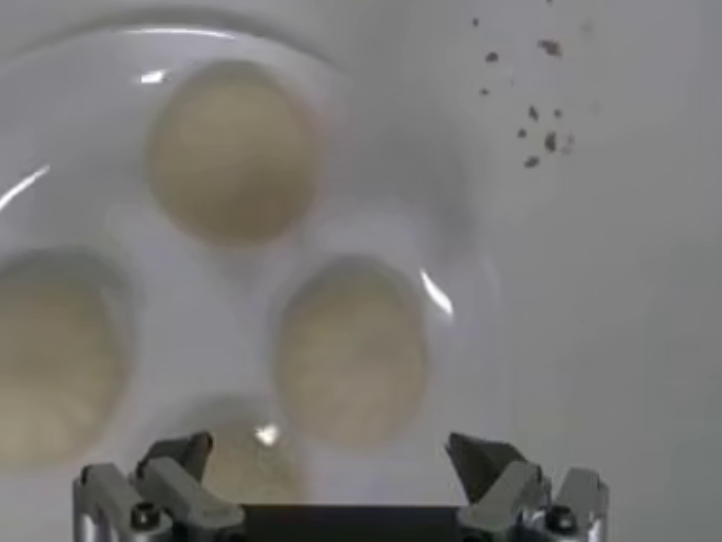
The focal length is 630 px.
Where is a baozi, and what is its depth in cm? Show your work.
Position in the image: (27, 362)
Endpoints: (25, 255), (25, 472)
Apparent span = 472 − 255 = 217 px
Real span ≈ 9.9 cm
Distance from the camera = focal length × real span ÷ apparent span = 630 × 9.9 ÷ 217 = 28.7 cm
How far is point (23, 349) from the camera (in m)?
0.283
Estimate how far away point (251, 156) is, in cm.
30.3
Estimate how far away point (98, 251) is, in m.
0.291
